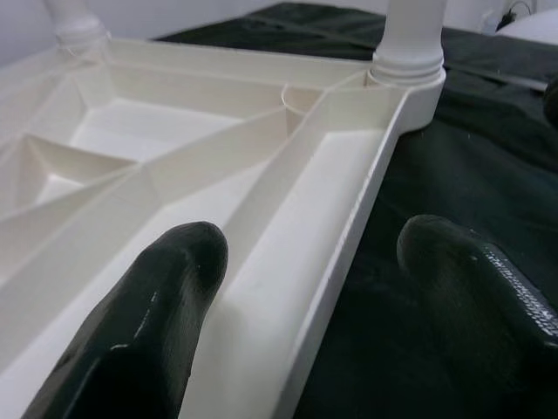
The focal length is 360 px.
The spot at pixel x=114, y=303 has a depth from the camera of 6.1cm.
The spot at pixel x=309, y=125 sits 20.9cm from the camera.
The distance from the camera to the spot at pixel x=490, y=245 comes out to 7.3cm.
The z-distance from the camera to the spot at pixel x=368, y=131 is 23.3cm.
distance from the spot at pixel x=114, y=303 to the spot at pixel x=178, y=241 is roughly 2.2cm
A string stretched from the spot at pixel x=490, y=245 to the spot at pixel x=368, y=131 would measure 17.1cm.
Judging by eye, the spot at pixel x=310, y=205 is 18.8cm from the camera.
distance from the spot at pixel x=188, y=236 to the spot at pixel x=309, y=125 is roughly 14.2cm
